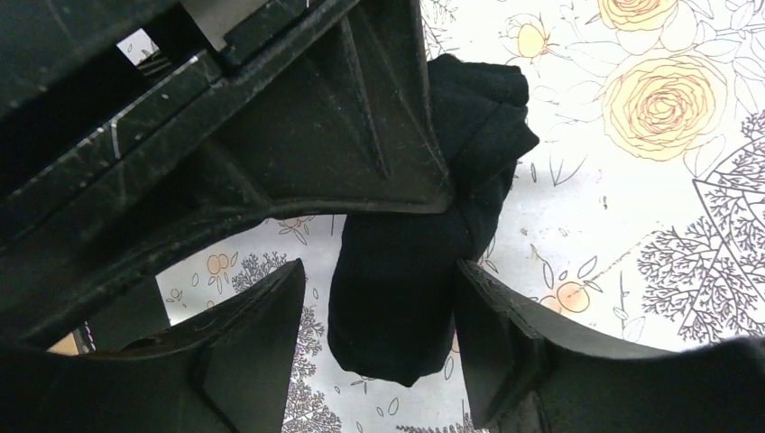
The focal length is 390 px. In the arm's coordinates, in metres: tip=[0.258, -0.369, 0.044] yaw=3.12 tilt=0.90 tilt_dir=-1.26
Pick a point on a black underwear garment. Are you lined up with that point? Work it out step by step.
Black underwear garment: at (403, 292)
Going straight down, the gripper lands at: (378, 269)
Gap right in the picture ≈ 0.014 m
Gap up in the picture ≈ -0.006 m
Picture right, in the arm's axes = (cos(yaw), sin(yaw)) = (cos(3.12), sin(3.12)) = (-1.000, 0.022)
Picture up, in the arm's axes = (-sin(yaw), cos(yaw)) = (-0.022, -1.000)
Move = gap right · picture right + gap up · picture up = 0.014 · (-1.000, 0.022) + (-0.006) · (-0.022, -1.000) = (-0.014, 0.006) m
Target = tip + move = (0.258, -0.369) + (-0.014, 0.006) = (0.244, -0.363) m
Length of the move = √((-0.014)² + 0.006²) = 0.015 m
Lined up (within 0.02 m)? 0.015 < 0.02, so yes
